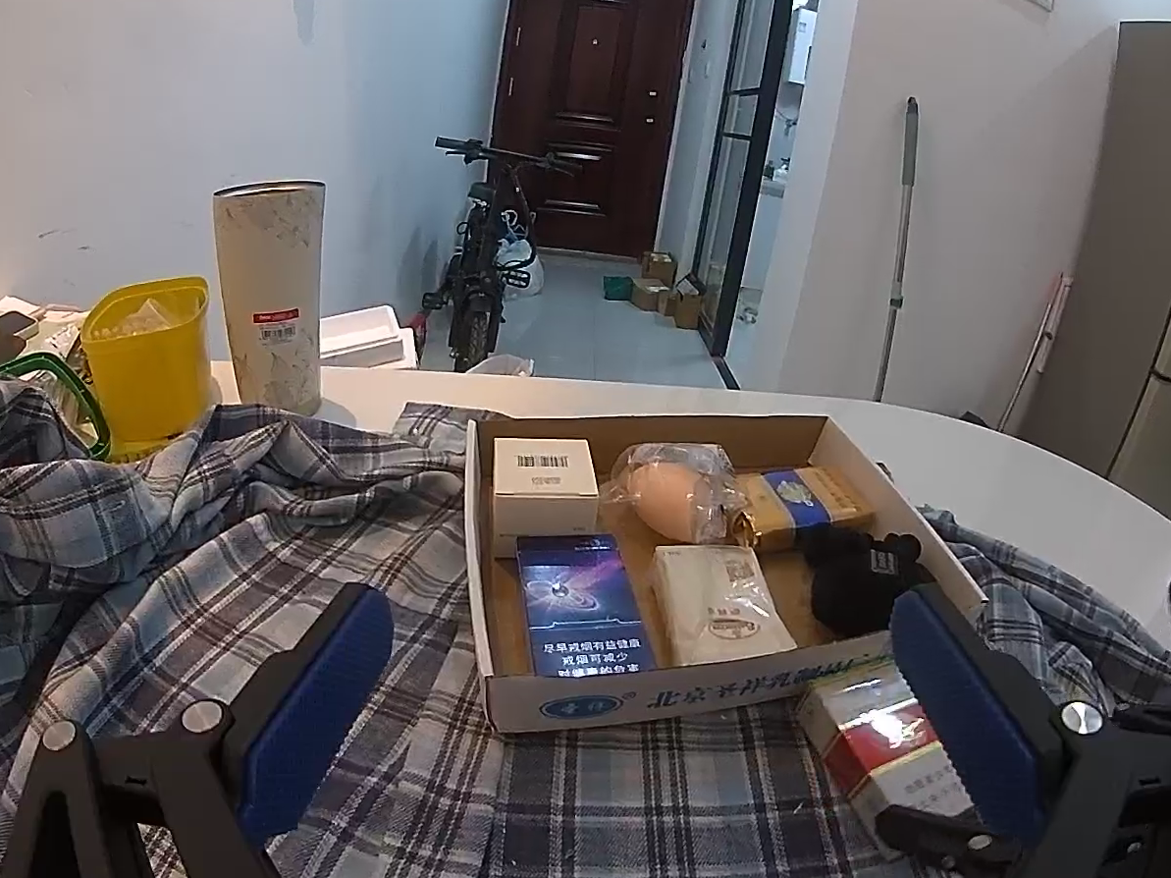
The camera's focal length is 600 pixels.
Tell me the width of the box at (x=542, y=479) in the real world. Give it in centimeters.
Best guess: 5.2 cm.
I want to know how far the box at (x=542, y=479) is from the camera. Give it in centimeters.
Estimated at 29.3 cm.
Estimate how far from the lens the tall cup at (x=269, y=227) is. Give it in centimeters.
About 31.9 cm.
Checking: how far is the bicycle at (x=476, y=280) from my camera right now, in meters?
Roughly 1.893 m from the viewpoint.
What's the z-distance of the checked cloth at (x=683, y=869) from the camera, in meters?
Roughly 0.171 m.
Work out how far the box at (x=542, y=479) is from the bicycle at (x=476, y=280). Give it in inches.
Best guess: 68.4 in.
